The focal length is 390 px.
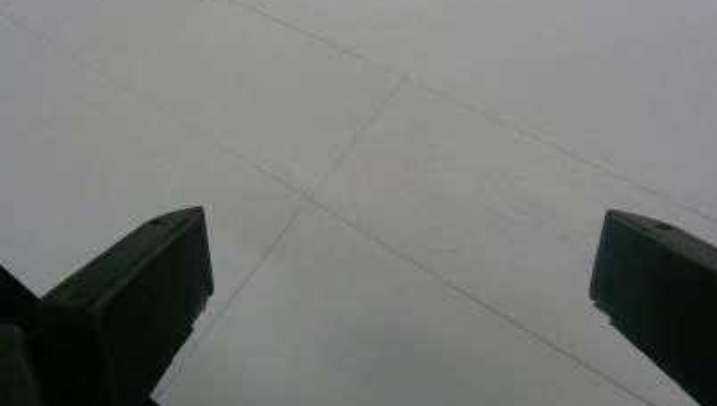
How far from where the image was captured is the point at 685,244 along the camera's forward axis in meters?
0.071

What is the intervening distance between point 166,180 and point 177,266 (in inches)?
5.71

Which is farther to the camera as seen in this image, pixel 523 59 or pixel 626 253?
pixel 523 59

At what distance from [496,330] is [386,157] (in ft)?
0.323

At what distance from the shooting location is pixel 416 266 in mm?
179

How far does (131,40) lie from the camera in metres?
0.251

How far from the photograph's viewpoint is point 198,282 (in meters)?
0.087

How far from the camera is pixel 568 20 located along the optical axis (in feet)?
0.781

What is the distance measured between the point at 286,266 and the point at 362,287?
0.037 metres

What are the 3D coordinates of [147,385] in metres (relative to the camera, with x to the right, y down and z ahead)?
(-0.037, 0.032, 0.068)

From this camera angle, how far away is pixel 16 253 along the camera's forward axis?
0.630 feet

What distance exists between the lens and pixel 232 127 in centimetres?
21.8

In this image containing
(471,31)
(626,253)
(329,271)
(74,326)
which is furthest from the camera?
(471,31)

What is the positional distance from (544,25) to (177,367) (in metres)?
0.274

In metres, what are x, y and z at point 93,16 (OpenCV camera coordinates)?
(-0.179, -0.126, 0.261)

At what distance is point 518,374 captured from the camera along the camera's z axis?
15.8 cm

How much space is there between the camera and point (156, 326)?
70 mm

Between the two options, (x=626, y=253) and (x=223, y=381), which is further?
(x=223, y=381)

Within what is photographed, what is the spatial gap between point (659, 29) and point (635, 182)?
0.369 feet

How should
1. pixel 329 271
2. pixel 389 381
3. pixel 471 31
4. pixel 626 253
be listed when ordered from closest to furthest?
pixel 626 253 < pixel 389 381 < pixel 329 271 < pixel 471 31

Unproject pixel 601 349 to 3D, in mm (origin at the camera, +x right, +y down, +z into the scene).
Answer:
(102, 61, 160)

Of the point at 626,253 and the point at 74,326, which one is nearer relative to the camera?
the point at 74,326

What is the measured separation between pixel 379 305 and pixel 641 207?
135 mm
